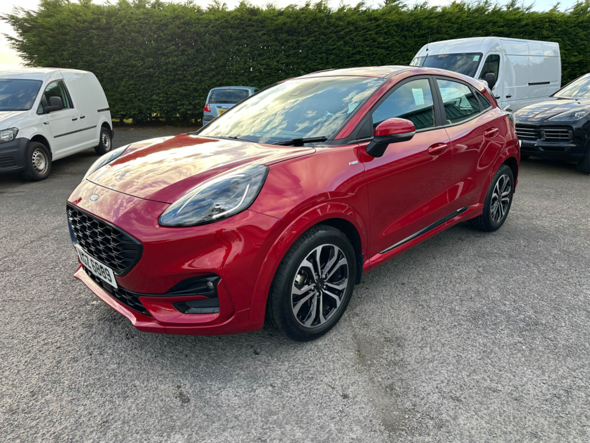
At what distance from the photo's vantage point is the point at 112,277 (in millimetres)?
2375

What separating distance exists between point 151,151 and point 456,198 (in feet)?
8.15

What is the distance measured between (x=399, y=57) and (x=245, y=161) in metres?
13.3

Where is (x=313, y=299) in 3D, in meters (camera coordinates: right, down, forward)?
(0.11, 0.47, 2.60)

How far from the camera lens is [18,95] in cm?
727

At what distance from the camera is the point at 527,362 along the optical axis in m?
2.43

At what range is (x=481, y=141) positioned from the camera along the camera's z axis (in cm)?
382

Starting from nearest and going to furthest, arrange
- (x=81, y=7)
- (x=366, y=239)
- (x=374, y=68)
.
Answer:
1. (x=366, y=239)
2. (x=374, y=68)
3. (x=81, y=7)

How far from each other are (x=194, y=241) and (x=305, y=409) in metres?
0.99

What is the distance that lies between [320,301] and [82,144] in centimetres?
774

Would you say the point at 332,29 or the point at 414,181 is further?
the point at 332,29

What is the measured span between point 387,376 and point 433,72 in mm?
2526

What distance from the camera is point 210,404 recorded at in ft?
7.09

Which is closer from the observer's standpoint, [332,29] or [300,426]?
[300,426]

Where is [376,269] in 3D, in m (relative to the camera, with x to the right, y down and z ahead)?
(0.70, 0.41, 3.69)

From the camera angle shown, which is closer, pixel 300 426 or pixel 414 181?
pixel 300 426

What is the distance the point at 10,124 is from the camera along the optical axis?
6.73m

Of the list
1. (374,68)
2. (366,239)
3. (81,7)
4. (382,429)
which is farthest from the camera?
(81,7)

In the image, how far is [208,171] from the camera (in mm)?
2457

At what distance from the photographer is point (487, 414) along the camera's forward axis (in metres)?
2.06

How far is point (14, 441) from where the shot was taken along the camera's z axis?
194 centimetres

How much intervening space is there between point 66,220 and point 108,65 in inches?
431

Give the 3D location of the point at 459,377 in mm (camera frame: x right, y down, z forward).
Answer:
(889, 838, 2326)
